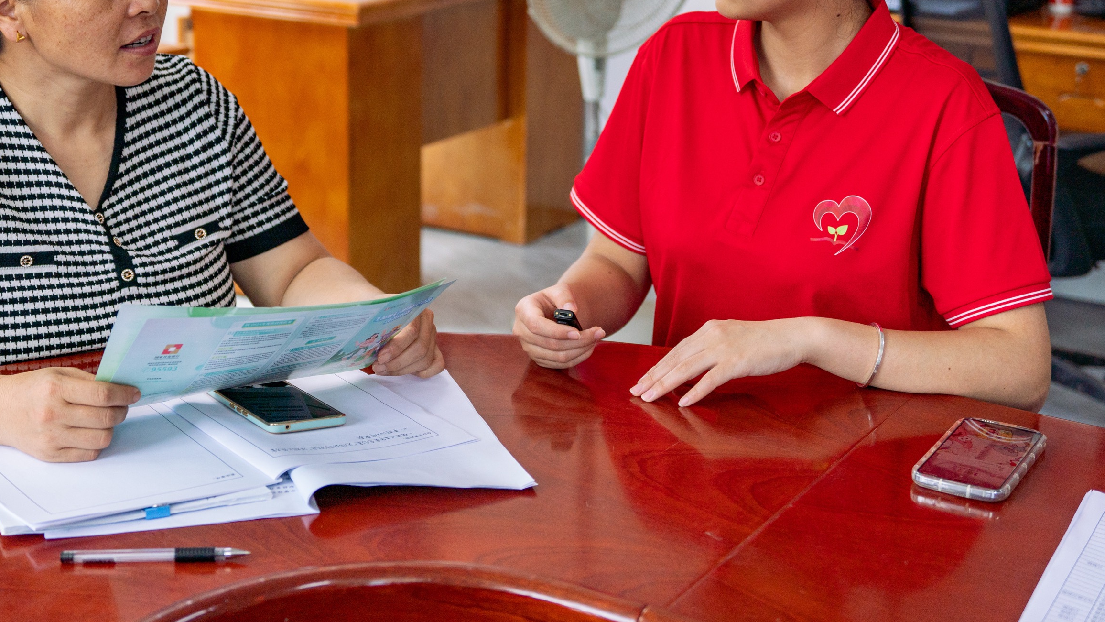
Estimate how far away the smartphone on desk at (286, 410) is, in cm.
135.3
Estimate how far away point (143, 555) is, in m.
1.10
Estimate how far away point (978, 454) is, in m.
1.28
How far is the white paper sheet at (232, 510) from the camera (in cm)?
117.4
